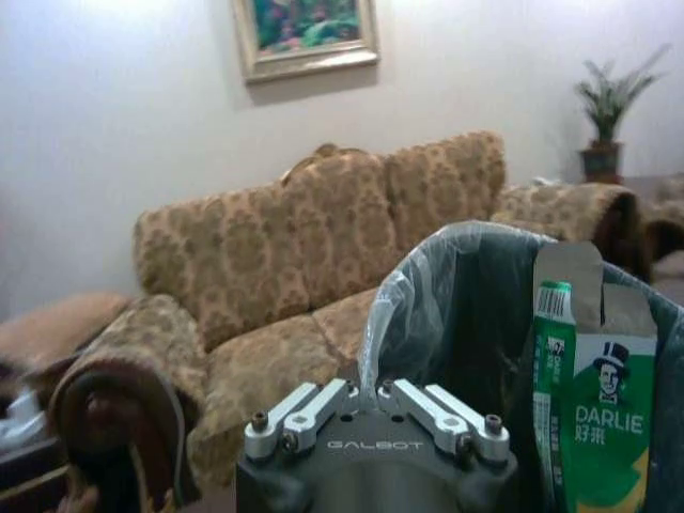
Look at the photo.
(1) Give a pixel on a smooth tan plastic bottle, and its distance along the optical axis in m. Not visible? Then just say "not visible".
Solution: not visible
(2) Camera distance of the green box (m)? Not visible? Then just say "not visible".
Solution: 0.25 meters
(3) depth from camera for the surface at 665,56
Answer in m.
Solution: 2.85 meters
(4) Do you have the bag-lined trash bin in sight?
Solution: Yes
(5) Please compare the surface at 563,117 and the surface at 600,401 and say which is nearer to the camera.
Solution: The surface at 600,401
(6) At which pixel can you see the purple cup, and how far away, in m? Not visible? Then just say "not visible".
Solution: not visible
